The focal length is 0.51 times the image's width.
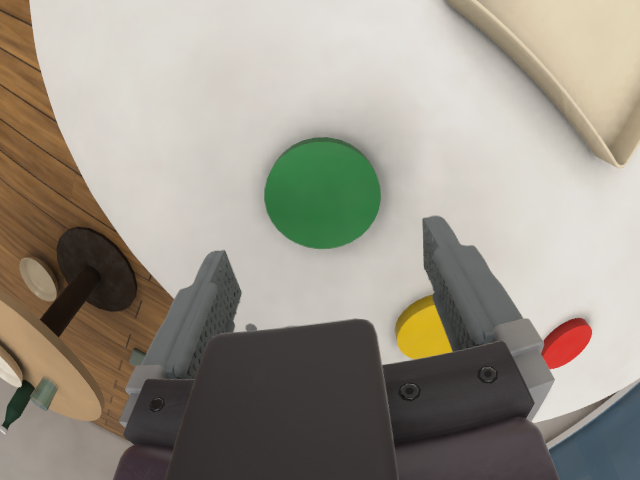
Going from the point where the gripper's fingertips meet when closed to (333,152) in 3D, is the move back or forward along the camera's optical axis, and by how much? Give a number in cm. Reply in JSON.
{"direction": "forward", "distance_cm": 2.1}

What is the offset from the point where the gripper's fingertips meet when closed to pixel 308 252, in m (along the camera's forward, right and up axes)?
(0.069, -0.011, 0.000)

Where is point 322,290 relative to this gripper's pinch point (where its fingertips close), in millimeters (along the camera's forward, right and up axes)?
(85, -1, -29)

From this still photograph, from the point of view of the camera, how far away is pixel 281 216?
0.654ft

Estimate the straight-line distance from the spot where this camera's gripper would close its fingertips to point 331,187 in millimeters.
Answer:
51

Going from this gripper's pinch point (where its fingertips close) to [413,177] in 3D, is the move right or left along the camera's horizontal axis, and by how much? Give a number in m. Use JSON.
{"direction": "right", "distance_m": 0.056}

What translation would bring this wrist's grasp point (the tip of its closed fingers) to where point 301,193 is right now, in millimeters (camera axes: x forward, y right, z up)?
(34, -14, 36)

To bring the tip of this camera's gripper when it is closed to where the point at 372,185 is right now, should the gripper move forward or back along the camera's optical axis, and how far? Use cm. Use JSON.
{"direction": "forward", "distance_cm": 3.0}

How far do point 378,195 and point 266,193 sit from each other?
0.067 meters

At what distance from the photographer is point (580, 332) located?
261 millimetres

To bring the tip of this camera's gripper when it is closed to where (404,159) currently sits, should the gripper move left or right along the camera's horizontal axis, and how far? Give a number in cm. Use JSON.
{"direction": "right", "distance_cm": 4.9}

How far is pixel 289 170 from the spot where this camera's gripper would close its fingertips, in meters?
0.059

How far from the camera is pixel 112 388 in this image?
167.6 cm

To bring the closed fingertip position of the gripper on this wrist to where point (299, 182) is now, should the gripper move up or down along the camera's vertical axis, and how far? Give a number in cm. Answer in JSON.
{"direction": "up", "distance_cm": 4.2}

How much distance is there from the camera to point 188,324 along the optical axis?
11.0 centimetres

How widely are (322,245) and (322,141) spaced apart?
0.220 ft

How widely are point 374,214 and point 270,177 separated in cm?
6.7

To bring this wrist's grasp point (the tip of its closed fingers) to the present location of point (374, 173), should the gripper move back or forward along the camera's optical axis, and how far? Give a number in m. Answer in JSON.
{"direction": "forward", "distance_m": 0.027}

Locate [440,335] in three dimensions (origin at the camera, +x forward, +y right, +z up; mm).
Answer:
(253, 101, -80)

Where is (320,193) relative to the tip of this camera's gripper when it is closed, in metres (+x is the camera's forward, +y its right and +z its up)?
(0.033, -0.003, 0.036)
